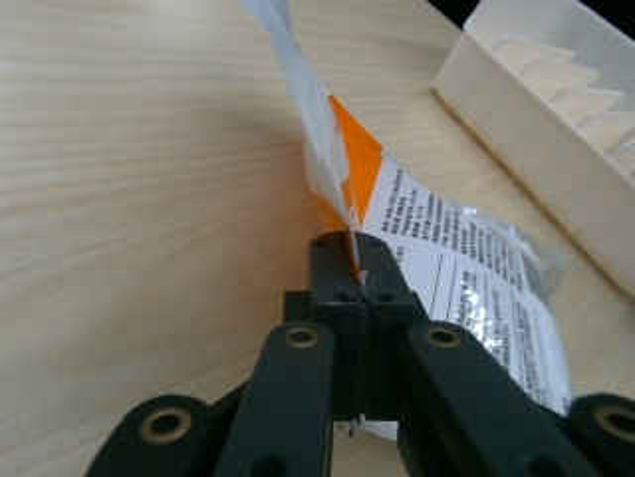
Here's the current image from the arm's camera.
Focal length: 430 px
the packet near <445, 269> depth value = 16.5cm
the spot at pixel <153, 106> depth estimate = 18.7cm
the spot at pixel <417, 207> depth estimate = 18.2cm
